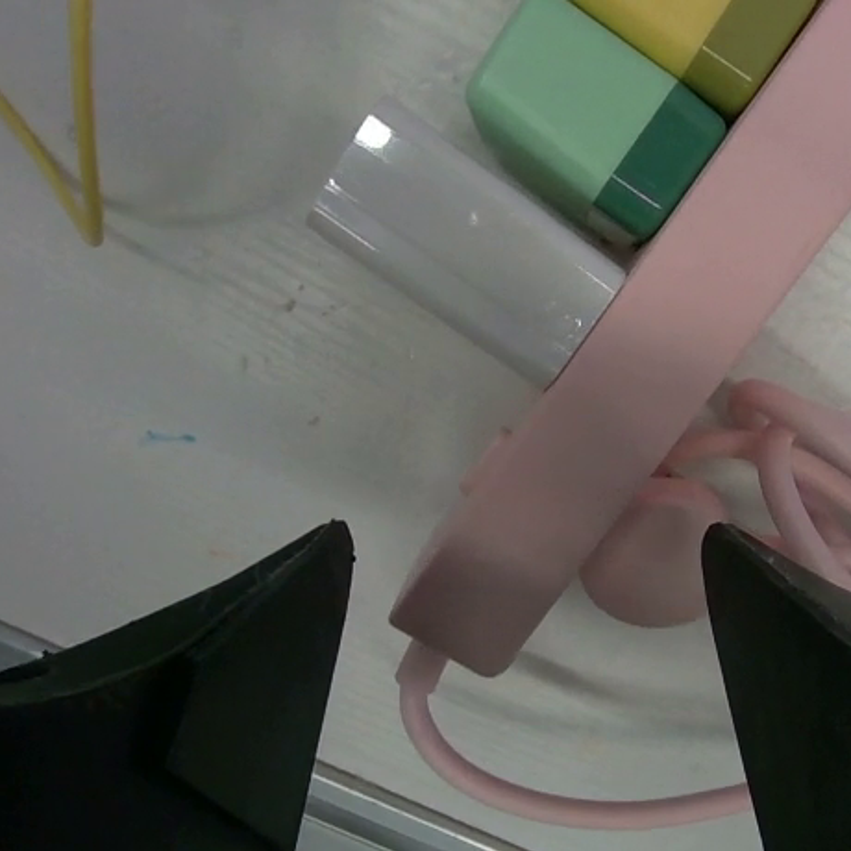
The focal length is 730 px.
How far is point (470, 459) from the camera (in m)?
0.206
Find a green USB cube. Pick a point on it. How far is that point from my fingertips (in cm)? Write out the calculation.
Where the fingertips would meet: at (526, 543), depth ≈ 14.9 cm
Green USB cube: at (594, 128), depth ≈ 13.2 cm
Ahead = object depth - fingertip depth = 13.2 - 14.9 = -1.7 cm
Right of the fingertips ≈ 1.3 cm
Down from the fingertips ≈ -7.8 cm
Total distance = √(ahead² + right² + down²) = √((-1.7)² + 1.3² + (-7.8)²) = 8.1 cm
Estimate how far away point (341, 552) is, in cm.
14.3
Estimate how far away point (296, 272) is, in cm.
19.1
